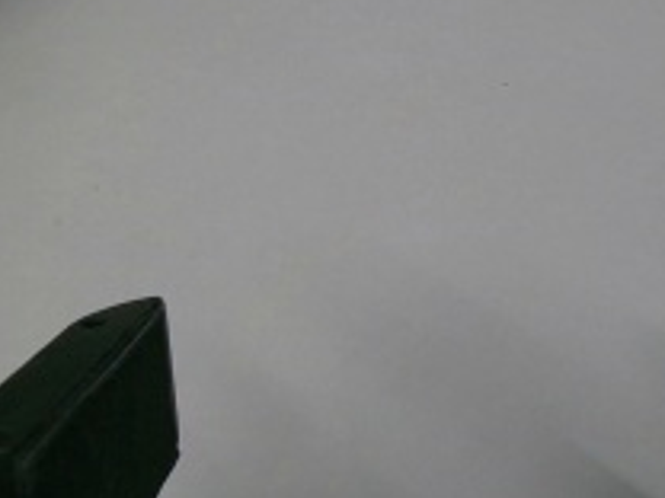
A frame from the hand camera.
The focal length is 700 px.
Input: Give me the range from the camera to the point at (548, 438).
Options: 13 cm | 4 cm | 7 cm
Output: 13 cm
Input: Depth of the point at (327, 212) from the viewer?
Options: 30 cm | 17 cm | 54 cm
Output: 17 cm
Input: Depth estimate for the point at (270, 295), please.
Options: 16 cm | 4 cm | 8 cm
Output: 16 cm
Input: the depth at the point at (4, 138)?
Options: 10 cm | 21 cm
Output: 21 cm
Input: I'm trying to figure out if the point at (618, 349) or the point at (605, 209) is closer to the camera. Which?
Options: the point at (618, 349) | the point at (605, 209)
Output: the point at (618, 349)
